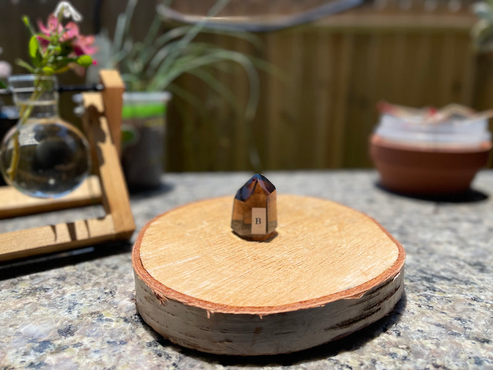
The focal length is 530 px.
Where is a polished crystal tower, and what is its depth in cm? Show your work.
Pixel: (255, 209)
Opposite edges: (251, 238), (259, 174)
Span in the image = √((259 − 251)² + (238 − 174)²) = 64 px
True span ≈ 3.6 cm
Distance from the camera = focal length × true span ÷ span in the image = 530 × 3.6 ÷ 64 = 29.8 cm
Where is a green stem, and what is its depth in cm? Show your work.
Pixel: (20, 123)
Opposite edges: (10, 180), (36, 79)
Span in the image = √((36 − 10)² + (180 − 79)²) = 104 px
True span ≈ 6.5 cm
Distance from the camera = focal length × true span ÷ span in the image = 530 × 6.5 ÷ 104 = 33.1 cm
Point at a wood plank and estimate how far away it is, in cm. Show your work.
Pixel: (108, 165)
Opposite edges: (89, 94), (128, 237)
Span in the image = √((128 − 89)² + (237 − 94)²) = 148 px
True span ≈ 9.8 cm
Distance from the camera = focal length × true span ÷ span in the image = 530 × 9.8 ÷ 148 = 35.1 cm
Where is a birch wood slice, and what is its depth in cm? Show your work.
Pixel: (265, 277)
Opposite edges: (135, 282), (402, 271)
Span in the image = √((402 − 135)² + (282 − 271)²) = 267 px
True span ≈ 13.1 cm
Distance from the camera = focal length × true span ÷ span in the image = 530 × 13.1 ÷ 267 = 26.0 cm
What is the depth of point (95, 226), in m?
0.331
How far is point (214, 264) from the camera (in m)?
0.272
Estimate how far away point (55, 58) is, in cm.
33.2
